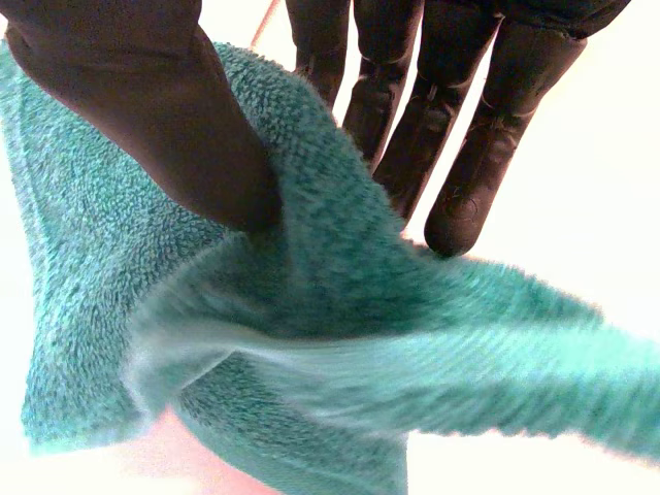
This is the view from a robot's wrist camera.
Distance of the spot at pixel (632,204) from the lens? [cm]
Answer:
Approx. 54.1 centimetres.
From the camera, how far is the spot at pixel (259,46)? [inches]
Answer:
Approx. 35.4 inches.
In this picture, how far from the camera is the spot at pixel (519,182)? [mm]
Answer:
Approx. 623 millimetres.
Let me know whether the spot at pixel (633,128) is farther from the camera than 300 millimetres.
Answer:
Yes.
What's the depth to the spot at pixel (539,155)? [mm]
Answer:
Approx. 603 millimetres.
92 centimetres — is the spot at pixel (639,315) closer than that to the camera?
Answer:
Yes.
